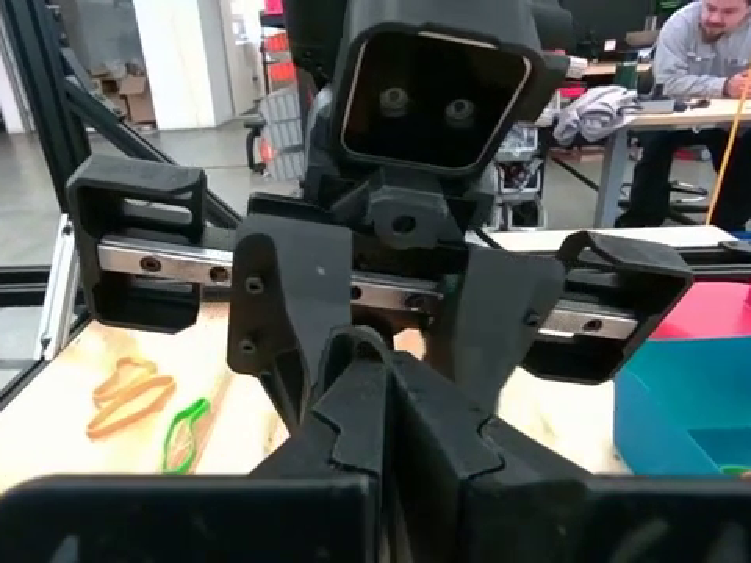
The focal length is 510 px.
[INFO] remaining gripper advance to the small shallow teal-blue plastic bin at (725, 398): 0.19 m
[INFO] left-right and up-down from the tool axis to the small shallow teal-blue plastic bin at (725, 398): Right by 0.25 m, down by 0.13 m
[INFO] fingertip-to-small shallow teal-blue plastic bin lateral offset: Right by 0.25 m
